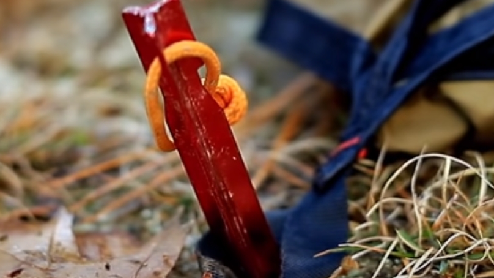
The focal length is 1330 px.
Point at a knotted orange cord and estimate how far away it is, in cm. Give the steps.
Location: (212, 83)
Edge pixels: (145, 103), (231, 77)
Size in the image = √((231 − 145)² + (103 − 77)²) = 90 px
Physical size ≈ 2.4 cm
Depth = focal length × physical size ÷ size in the image = 1330 × 2.4 ÷ 90 = 35.5 cm
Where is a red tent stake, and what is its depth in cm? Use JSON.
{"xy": [206, 143], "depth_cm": 36.7}
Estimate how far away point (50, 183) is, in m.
0.47
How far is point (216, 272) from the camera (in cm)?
38.5
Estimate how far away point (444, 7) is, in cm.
45.7
